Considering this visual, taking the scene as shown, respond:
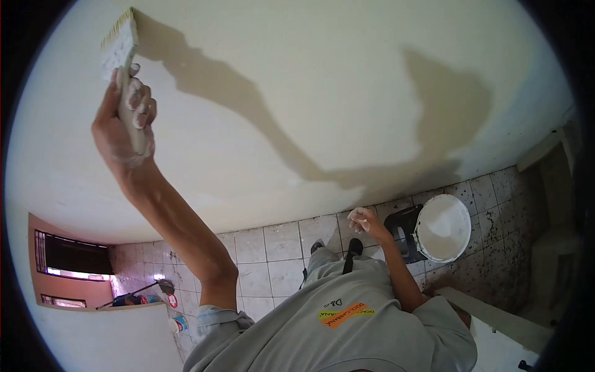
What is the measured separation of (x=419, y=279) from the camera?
1.093 m

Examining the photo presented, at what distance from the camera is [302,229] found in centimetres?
146.5

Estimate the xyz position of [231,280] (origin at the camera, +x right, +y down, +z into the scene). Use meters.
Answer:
(-0.114, 0.151, 0.291)

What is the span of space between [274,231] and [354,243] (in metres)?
0.650

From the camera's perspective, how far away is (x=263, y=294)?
1.425 metres

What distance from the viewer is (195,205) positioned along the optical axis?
62.7 centimetres

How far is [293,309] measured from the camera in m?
0.285

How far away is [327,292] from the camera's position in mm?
331

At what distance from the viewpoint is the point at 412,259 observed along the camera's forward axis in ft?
2.767

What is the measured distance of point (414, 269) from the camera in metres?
1.132

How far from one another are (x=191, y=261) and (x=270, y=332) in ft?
0.506

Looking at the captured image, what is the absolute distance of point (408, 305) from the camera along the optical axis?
0.317m

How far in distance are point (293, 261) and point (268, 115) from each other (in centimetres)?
128.6

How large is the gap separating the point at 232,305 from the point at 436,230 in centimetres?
94.4

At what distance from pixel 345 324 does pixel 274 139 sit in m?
0.364

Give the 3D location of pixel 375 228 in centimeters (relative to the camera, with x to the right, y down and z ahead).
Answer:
(19.7, 9.0, 44.7)

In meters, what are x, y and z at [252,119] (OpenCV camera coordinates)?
(-0.081, -0.132, 0.317)
